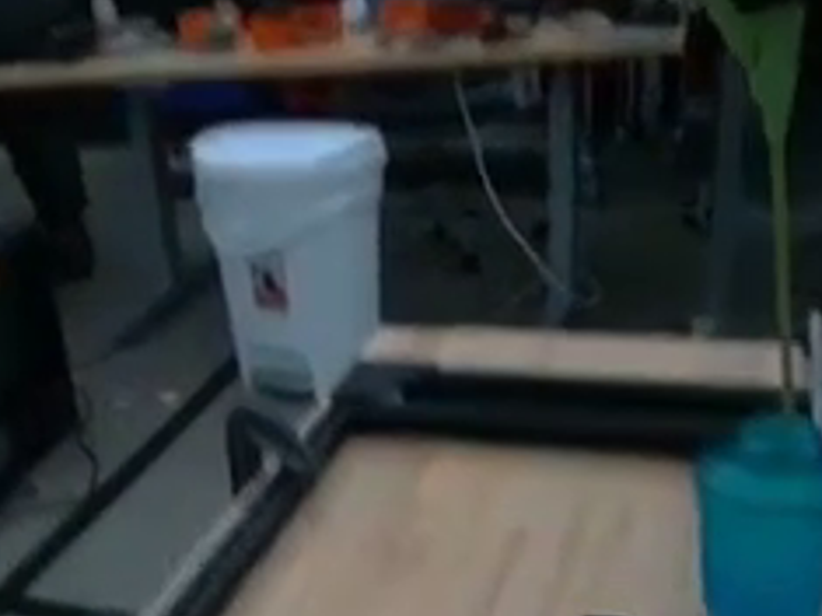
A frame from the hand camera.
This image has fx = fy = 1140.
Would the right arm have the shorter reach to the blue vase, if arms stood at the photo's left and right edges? yes
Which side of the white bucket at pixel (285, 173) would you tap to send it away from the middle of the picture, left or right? right
